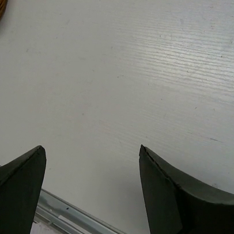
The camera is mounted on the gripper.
Prompt: Along the direction of approach, how far does the metal rail at 61,211 lie ahead of the tips? In metres, please. Tell me briefly.
Response: The metal rail at 61,211 is 0.03 metres ahead.

Prompt: What lateral offset do the fingertips have to make up to be aligned with the metal rail at 61,211? In metres, please. Tell me briefly.
Response: 0.06 metres left to line up with the metal rail at 61,211.

